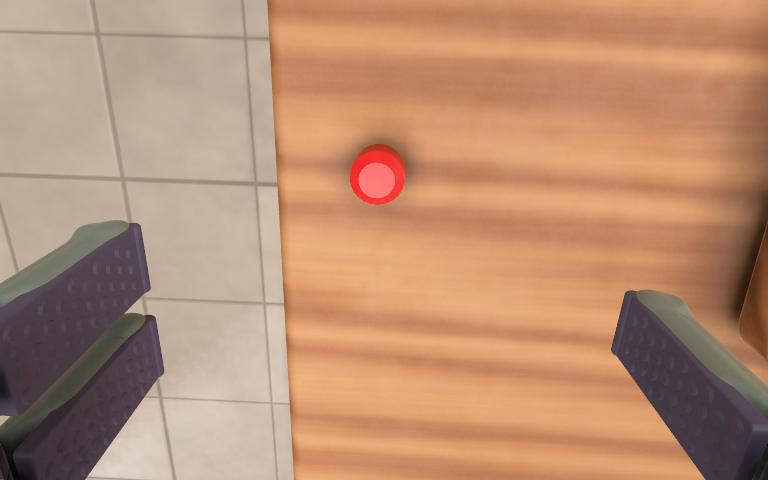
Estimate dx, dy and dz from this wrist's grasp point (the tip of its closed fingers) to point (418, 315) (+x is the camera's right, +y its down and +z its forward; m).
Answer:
(0.020, 0.027, 0.171)

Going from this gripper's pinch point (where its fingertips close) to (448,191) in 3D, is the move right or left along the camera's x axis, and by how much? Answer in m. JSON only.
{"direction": "right", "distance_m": 0.035}

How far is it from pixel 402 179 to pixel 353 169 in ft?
0.082

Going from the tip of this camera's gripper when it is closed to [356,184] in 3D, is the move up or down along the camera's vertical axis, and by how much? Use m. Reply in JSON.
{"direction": "up", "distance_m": 0.046}

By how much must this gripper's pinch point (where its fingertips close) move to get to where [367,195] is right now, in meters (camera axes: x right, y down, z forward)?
(-0.009, -0.041, 0.121)

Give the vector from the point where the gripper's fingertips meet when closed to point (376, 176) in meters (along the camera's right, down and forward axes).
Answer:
(-0.004, -0.050, 0.117)

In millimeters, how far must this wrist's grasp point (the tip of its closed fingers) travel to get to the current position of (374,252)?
157

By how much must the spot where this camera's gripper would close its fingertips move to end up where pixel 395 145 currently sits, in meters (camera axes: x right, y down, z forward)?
(0.006, -0.068, 0.133)

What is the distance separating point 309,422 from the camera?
33.6 cm

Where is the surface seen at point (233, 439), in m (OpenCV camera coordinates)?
(-0.415, 0.550, 1.387)

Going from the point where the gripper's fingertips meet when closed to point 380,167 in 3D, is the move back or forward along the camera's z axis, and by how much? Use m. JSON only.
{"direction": "forward", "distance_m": 0.115}

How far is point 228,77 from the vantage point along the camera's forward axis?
3.376 feet

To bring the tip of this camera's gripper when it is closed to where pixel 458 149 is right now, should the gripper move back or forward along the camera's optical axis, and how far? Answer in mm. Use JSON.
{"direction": "forward", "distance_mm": 133}

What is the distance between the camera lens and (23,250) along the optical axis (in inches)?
47.12

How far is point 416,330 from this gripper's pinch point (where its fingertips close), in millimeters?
179

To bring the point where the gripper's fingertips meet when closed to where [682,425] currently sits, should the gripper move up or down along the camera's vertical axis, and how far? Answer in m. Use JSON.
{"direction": "down", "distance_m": 0.019}

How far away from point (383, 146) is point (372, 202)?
0.098ft

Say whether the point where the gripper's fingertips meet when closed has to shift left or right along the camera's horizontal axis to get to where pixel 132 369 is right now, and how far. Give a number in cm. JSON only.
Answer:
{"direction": "left", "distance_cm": 6.1}

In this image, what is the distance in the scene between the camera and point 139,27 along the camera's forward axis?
1000 millimetres

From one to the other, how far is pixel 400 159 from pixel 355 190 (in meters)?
0.028
